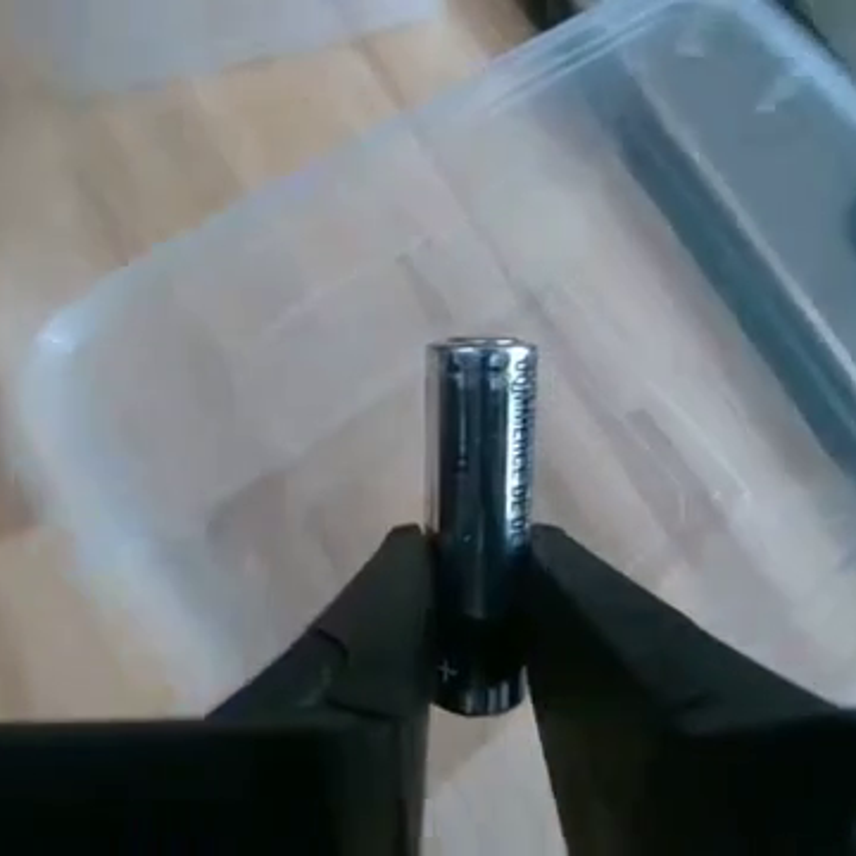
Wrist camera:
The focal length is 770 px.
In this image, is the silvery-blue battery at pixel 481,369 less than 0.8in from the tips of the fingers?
No

